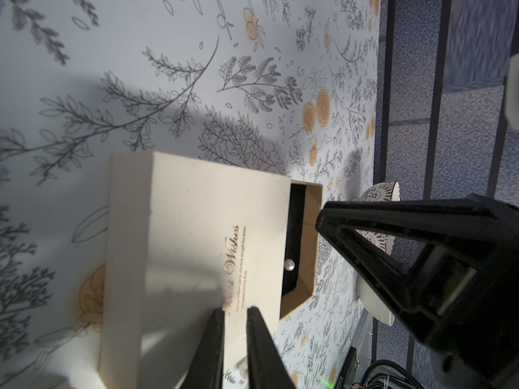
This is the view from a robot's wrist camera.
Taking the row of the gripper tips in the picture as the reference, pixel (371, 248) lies above it.
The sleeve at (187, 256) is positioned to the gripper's left.
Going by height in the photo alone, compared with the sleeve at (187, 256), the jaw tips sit lower.
